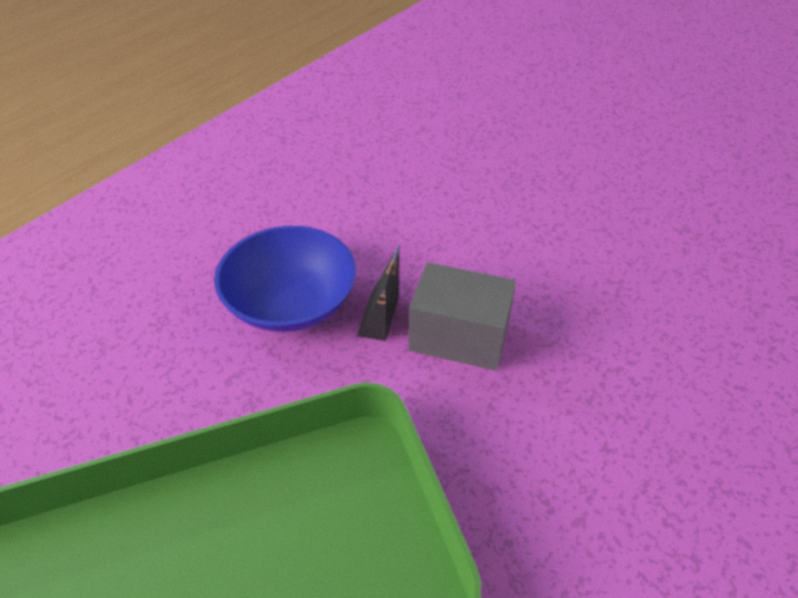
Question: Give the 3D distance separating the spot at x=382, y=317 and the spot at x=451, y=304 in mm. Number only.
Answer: 46

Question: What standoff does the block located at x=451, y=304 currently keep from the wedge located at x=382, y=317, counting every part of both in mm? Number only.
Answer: 16

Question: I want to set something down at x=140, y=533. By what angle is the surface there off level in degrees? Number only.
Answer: 0

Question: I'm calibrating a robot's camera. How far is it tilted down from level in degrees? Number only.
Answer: 47

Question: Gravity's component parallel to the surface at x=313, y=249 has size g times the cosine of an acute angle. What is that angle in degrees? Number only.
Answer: 33

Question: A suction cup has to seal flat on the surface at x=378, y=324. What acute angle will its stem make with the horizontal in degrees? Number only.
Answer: 0

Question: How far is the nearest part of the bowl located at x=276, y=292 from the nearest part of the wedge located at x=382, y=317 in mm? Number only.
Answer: 15

